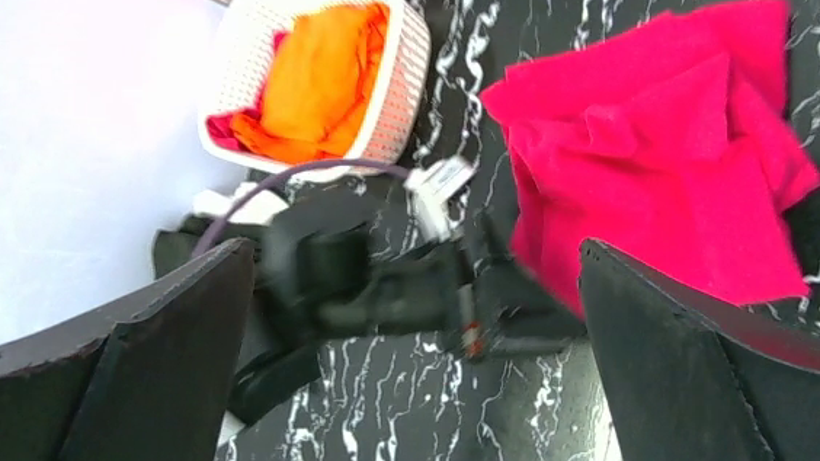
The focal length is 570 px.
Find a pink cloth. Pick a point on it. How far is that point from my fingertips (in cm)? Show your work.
Where the fingertips would meet: at (411, 253), depth ≈ 14.9 cm
Pink cloth: at (653, 147), depth ≈ 39.6 cm
Forward = object depth - fingertip depth = 39.6 - 14.9 = 24.7 cm
Right of the fingertips ≈ 16.6 cm
Down from the fingertips ≈ -4.2 cm
Straight-line distance = √(forward² + right² + down²) = √(24.7² + 16.6² + (-4.2)²) = 30.1 cm
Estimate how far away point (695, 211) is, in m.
0.400
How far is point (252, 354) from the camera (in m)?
0.362
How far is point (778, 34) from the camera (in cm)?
41.1
